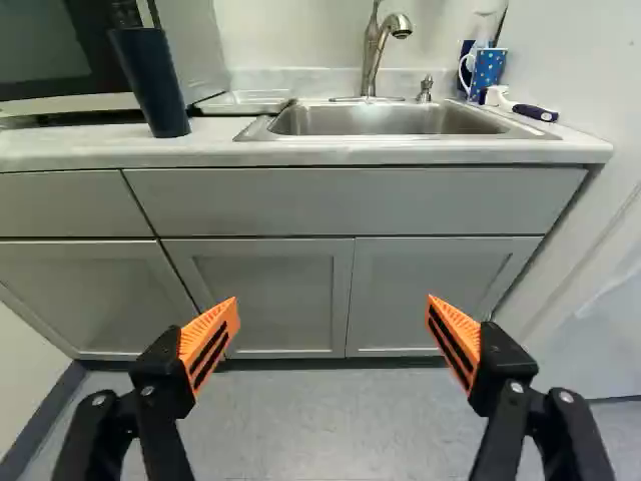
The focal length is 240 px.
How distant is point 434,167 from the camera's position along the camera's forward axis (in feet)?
1.493

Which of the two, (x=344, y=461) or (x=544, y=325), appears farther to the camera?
(x=344, y=461)

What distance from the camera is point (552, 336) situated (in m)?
0.571

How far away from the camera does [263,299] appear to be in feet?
2.124

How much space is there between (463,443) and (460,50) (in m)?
1.317

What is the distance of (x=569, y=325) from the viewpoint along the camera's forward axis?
0.534m

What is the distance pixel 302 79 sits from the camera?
0.853 m

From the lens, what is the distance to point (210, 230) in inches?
20.69

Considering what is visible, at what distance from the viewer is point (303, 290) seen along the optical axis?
24.84 inches

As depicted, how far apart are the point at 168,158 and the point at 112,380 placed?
3.086 feet

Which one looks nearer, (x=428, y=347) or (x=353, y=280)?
(x=353, y=280)

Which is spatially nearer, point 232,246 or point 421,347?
point 232,246

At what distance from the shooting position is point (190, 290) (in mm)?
623

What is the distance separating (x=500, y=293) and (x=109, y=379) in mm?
1363

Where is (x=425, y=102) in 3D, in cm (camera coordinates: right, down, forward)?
(31.7, -50.0, 79.1)

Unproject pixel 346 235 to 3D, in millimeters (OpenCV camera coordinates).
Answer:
(36, -37, 540)

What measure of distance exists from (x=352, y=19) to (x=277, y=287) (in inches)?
35.21
